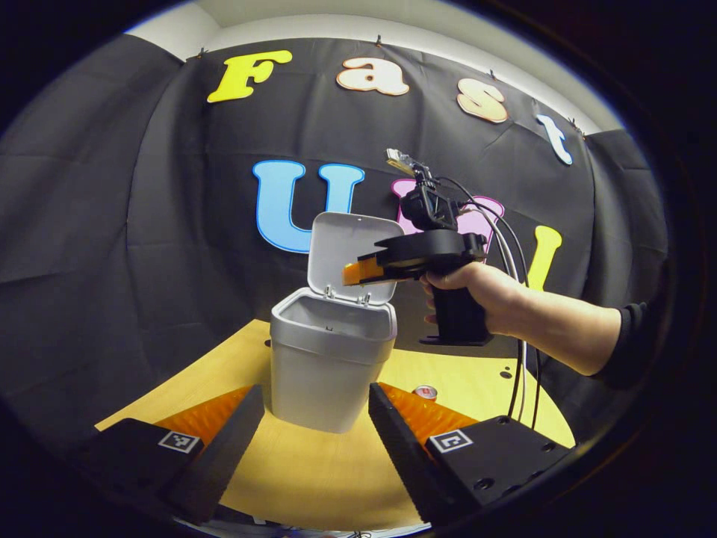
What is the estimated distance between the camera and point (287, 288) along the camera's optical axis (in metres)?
0.752

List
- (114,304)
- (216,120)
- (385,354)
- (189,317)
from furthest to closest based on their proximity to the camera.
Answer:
(189,317)
(216,120)
(114,304)
(385,354)

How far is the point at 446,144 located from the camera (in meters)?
0.600

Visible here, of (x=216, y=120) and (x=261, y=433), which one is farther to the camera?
(x=216, y=120)

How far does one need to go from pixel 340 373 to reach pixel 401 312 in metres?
0.459

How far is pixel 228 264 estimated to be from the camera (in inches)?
28.88

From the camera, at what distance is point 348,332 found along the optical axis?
563mm

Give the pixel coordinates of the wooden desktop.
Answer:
(317, 478)

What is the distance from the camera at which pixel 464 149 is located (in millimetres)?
600

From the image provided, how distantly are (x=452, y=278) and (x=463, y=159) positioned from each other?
606 millimetres

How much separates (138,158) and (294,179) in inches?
20.13

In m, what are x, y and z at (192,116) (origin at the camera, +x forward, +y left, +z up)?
(0.516, 0.542, 0.631)

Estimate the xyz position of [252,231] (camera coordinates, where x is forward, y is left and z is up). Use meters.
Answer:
(0.690, 0.329, 0.139)

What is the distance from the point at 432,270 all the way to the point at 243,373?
56.6 cm

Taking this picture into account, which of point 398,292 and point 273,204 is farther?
point 398,292

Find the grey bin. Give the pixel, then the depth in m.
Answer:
(331, 359), 0.341 m

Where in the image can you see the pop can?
(423, 391)

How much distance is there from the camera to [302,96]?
547 mm

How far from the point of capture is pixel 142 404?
27.0 centimetres

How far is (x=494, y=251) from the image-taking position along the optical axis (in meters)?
0.676
